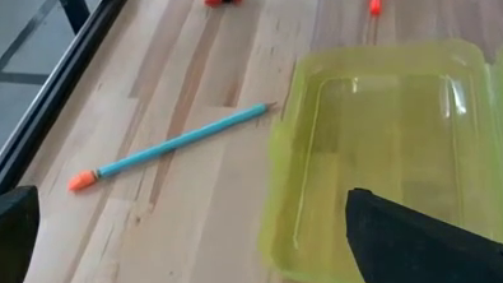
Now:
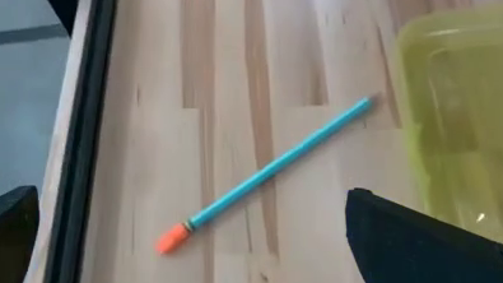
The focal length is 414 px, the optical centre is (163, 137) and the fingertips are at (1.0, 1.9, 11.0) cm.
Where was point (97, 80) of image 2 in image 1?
[73, 73]
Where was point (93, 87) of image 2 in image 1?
[68, 76]
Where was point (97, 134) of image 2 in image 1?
[58, 110]
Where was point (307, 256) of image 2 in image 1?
[175, 209]
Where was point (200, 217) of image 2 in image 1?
[107, 169]
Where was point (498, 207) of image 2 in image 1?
[336, 196]
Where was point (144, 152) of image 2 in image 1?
[88, 123]
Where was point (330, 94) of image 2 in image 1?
[239, 101]
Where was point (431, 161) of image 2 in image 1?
[296, 156]
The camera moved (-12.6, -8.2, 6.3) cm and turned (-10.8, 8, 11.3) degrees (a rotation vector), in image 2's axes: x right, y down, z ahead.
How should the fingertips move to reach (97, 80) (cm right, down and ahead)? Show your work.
Match in image 1: (73, 73)
Lens distortion: small
With the camera's turn undone = (73, 73) rotated by (10.8, -8, -11.3) degrees = (-16, 12)
Disparity in x = -16 - 97 = -113 px
Pixels from centre = -16 - 163 = -179 px
Depth = (focal length · move right - pixels from centre · move ahead) / disparity = (414 · (-12.6) - (-179) · 6.3) / (-113) = (-5216.4 - (-1127.7)) / (-113) = -4088.7 / (-113) = 36.2 cm
Right of the camera = (x - centre x) · depth / focal length = (97 - 163) · 36.2 / 414 = -5.8 cm
Down from the camera = (y - centre y) · depth / focal length = (80 - 137) · 36.2 / 414 = -5.0 cm
From the fingertips = (right, down, depth) - fingertips = (-5.8, -5.0, 36.2) - (1.0, 1.9, 11.0) = (-6.8, -6.9, 25.2) cm
Would the fingertips close on that exact spot? no
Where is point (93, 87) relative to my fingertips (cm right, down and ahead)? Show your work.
Match in image 1: (68, 76)
Lens distortion: small
With the camera's turn undone = (68, 76) rotated by (10.8, -8, -11.3) degrees = (-20, 17)
Disparity in x = -20 - 93 = -113 px
Pixels from centre = -20 - 163 = -183 px
Depth = (focal length · move right - pixels from centre · move ahead) / disparity = (414 · (-12.6) - (-183) · 6.3) / (-113) = (-5216.4 - (-1152.9)) / (-113) = -4063.5 / (-113) = 36.0 cm
Right of the camera = (x - centre x) · depth / focal length = (93 - 163) · 36.0 / 414 = -6.1 cm
Down from the camera = (y - centre y) · depth / focal length = (87 - 137) · 36.0 / 414 = -4.3 cm
From the fingertips = (right, down, depth) - fingertips = (-6.1, -4.3, 36.0) - (1.0, 1.9, 11.0) = (-7.1, -6.2, 25.0) cm
Would the fingertips close on that exact spot? no
